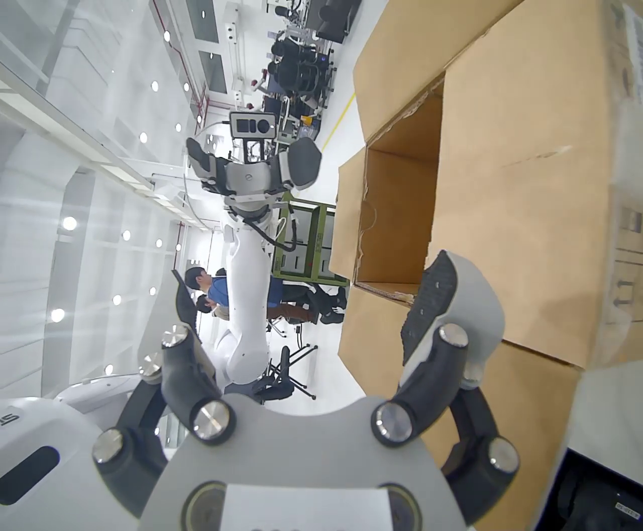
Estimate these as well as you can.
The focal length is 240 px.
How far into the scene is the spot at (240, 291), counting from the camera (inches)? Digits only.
16.7
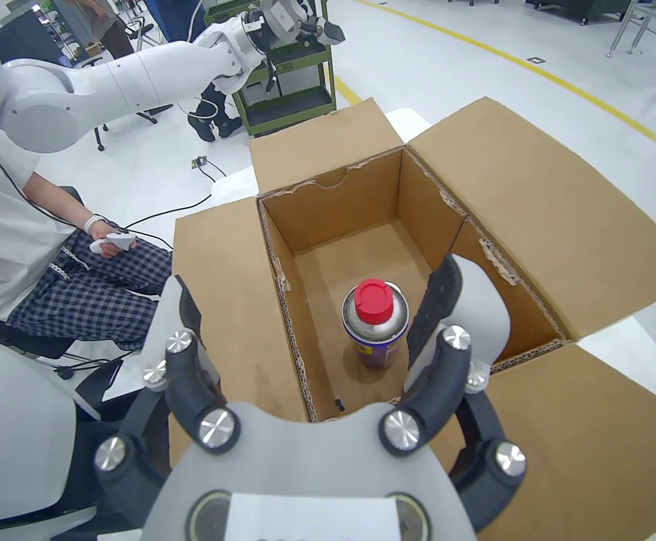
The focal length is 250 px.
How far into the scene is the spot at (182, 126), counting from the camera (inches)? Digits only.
83.4
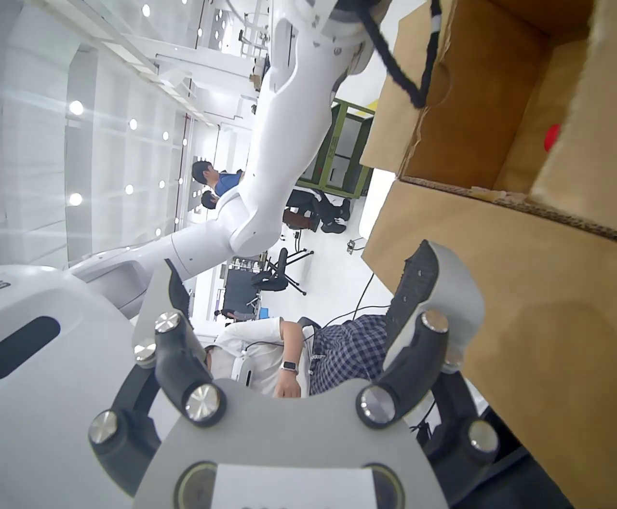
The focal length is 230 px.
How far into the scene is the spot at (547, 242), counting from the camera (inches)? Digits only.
5.1
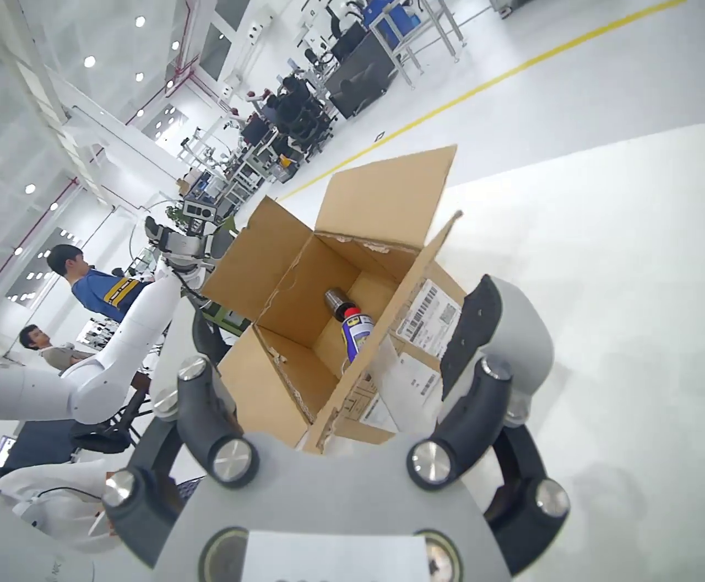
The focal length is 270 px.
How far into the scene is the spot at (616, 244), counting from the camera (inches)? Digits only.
11.5
